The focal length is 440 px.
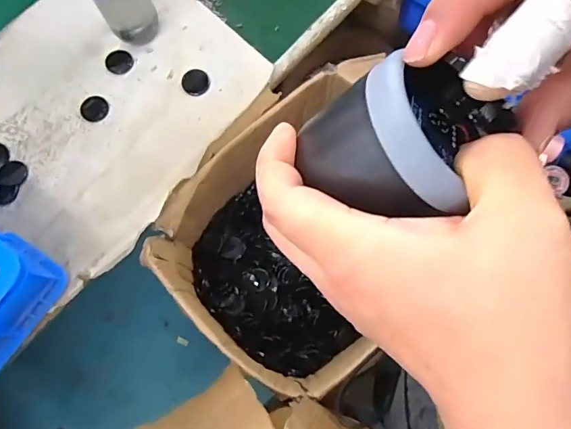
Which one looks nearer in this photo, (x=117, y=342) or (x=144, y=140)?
(x=144, y=140)

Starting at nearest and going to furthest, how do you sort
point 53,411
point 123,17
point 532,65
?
point 532,65 → point 123,17 → point 53,411

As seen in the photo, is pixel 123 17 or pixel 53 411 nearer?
pixel 123 17

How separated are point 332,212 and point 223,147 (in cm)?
49.2

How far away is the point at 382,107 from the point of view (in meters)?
0.134

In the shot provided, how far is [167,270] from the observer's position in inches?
23.11

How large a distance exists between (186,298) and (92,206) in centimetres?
17.0

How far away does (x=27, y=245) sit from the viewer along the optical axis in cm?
55.8

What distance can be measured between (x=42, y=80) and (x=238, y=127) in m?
0.285

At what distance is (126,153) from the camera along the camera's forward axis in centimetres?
59.3

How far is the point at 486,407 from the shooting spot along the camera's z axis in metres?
0.125

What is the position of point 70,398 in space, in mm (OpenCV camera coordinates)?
(-569, 488, 1180)

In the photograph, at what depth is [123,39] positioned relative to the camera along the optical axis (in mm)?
628

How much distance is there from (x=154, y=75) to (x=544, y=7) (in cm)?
58.4

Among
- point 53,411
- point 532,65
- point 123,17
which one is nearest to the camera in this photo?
point 532,65

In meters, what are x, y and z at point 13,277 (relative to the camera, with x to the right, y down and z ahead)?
(-0.273, 0.063, 0.447)

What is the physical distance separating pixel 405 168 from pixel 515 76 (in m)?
0.038

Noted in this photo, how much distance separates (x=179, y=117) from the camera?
60.1 centimetres

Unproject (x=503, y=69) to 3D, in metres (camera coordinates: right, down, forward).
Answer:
(0.057, -0.038, 0.116)

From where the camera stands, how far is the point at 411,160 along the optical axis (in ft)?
0.436

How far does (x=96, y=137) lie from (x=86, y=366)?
2.743 ft

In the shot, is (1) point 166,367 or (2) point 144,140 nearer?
(2) point 144,140

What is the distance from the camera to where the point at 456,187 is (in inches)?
5.27
